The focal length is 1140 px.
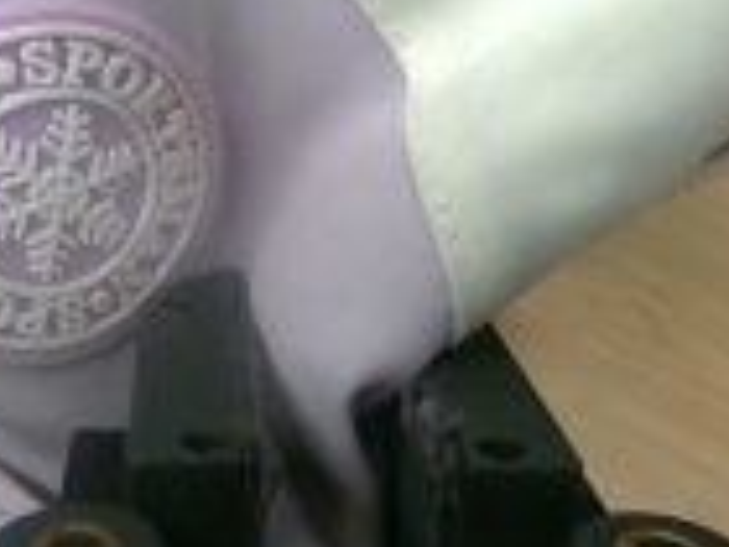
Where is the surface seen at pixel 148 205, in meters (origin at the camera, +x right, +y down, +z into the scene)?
(-0.018, -0.006, 0.091)

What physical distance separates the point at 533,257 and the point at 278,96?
0.024 meters

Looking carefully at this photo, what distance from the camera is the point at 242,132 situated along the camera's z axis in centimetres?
9.3

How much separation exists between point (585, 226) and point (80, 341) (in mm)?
42

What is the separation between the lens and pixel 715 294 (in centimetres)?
31.6

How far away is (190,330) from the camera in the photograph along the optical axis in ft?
0.289

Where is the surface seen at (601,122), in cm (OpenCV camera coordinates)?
(1.7, -1.1, 8.9)

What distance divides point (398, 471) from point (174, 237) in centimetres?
2.6

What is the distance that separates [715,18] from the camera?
0.284 ft

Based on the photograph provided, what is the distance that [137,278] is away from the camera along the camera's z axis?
0.307ft

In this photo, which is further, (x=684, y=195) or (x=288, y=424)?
(x=684, y=195)

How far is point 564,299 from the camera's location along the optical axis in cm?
31.7

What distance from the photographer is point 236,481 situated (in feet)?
0.235

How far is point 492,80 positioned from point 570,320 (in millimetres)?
230

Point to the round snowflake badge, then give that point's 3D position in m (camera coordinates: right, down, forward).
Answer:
(44,184), at (-0.025, -0.007, 0.087)

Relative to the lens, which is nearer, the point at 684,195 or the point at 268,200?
the point at 268,200

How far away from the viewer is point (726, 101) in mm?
91
